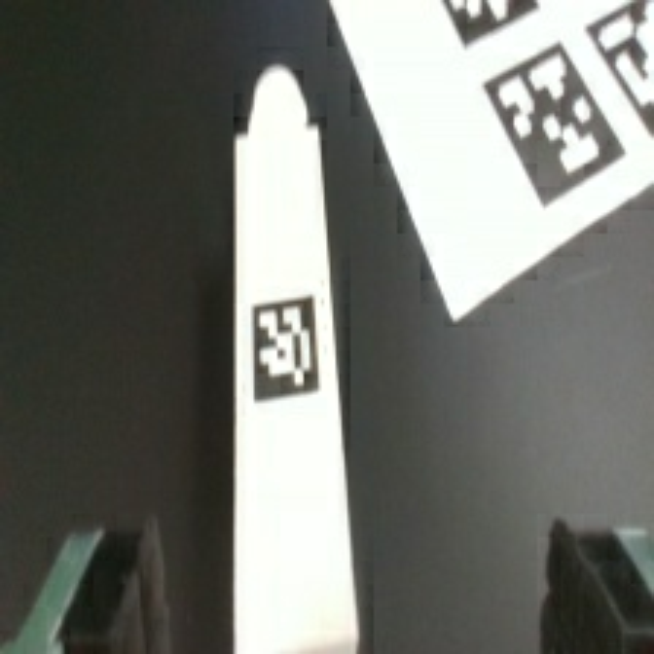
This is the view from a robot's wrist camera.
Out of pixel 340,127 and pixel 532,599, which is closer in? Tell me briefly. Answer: pixel 532,599
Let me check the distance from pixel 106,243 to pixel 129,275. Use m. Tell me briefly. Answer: approx 0.016 m
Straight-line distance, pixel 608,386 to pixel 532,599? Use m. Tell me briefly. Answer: About 0.058 m apart.
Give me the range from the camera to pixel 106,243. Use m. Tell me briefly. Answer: Around 0.193 m.
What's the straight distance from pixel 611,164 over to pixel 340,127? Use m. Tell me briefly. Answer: roughly 0.120 m
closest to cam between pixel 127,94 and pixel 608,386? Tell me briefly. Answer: Pixel 608,386 is in front.
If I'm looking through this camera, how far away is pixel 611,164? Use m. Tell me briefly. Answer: I'd say 0.204 m.
